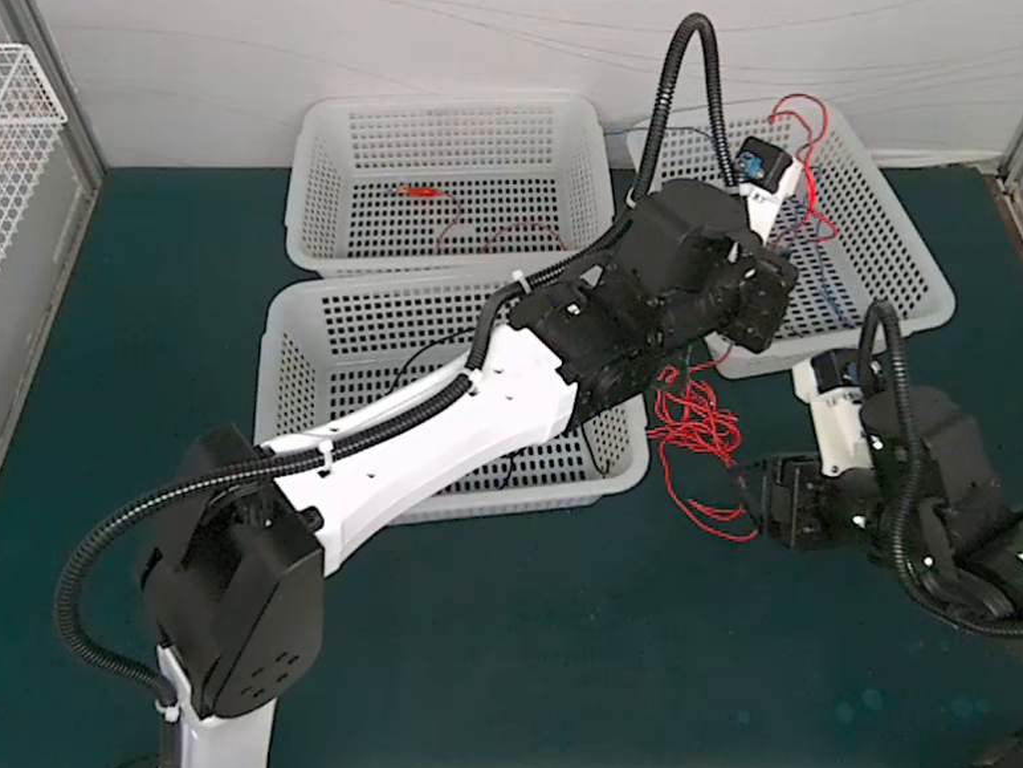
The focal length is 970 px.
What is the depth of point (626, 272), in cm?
61.5
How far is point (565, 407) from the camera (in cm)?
57.3
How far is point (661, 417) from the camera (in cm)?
89.0
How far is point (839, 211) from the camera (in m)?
1.149
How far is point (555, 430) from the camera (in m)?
0.581
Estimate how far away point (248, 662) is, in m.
0.463
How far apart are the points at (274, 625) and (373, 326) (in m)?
0.587
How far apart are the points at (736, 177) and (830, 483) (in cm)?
23.8
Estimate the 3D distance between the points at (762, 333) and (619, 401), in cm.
15.0
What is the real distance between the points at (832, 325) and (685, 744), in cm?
47.4
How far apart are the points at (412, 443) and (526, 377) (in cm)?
8.1
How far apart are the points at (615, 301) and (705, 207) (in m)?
0.083
